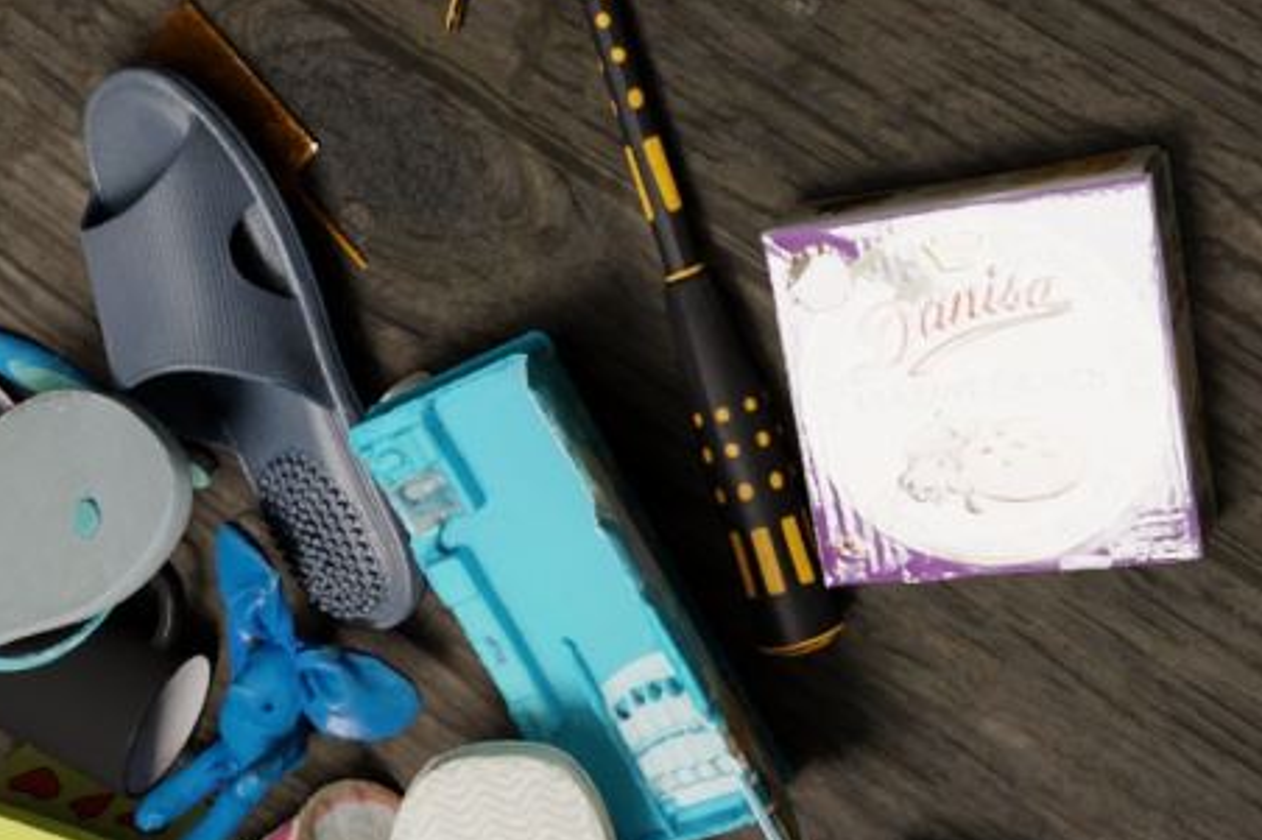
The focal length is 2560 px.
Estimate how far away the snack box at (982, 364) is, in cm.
96.1
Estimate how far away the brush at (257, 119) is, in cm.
108.1
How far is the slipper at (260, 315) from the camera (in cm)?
108.7
